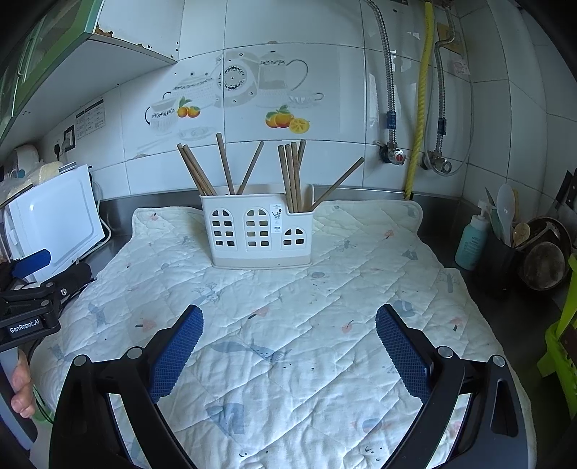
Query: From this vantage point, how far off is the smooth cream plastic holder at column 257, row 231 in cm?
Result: 37.6 cm
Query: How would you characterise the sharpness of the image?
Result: Generally clear and in focus.
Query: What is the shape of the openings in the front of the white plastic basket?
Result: The openings are small and roughly square, some with rounded corners, arranged in grids.
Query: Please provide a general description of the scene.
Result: The scene shows a kitchen-like area with tiled walls decorated with fruit and crockery designs. A pale quilted cloth covers the work surface, and a white basket containing several brown sticks stands at the back. Utensils and a pump bottle are on the right, while two dark gripper fingers with blue pads extend into the foreground.
